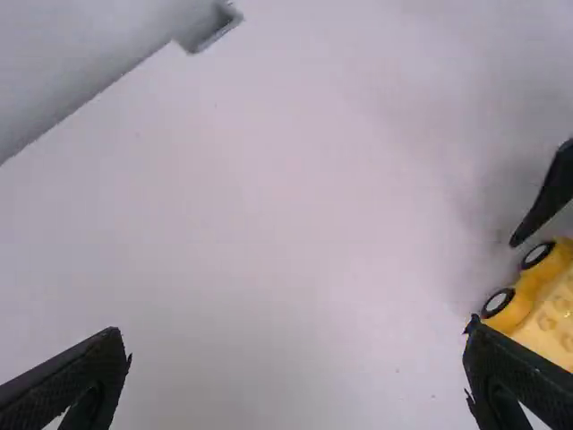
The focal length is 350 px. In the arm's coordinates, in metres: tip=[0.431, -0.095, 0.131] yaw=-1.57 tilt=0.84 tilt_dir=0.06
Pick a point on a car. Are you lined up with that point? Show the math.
Car: pixel (543, 313)
Going straight down, the gripper lands at: (311, 352)
Error right in the image ≈ 0.145 m
Error up in the image ≈ 0.021 m
Image right, in the arm's axes = (cos(yaw), sin(yaw)) = (cos(-1.57), sin(-1.57)) = (0.001, -1.000)
Image up, in the arm's axes = (-sin(yaw), cos(yaw)) = (1.000, 0.001)
Move = error right · image right + error up · image up = 0.145 · (0.001, -1.000) + 0.021 · (1.000, 0.001) = (0.021, -0.145) m
Target = tip + move = (0.431, -0.095) + (0.021, -0.145) = (0.452, -0.240) m
Distance to move = √(0.021² + (-0.145)²) = 0.147 m
Lined up (within 0.02 m)? 0.147 ≥ 0.02, so no
